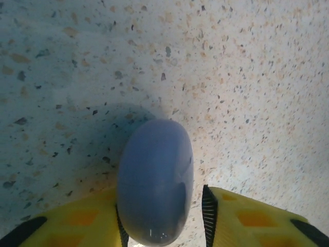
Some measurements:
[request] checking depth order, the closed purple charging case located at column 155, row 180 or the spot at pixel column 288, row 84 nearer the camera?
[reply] The closed purple charging case located at column 155, row 180 is closest.
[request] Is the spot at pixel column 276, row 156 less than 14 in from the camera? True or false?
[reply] True
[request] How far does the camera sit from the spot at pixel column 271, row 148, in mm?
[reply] Roughly 166 mm.
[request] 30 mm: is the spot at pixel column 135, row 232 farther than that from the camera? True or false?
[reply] True
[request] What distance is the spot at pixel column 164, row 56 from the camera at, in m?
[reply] Approximately 0.094 m.
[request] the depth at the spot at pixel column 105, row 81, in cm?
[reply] It's roughly 8.2 cm from the lens.
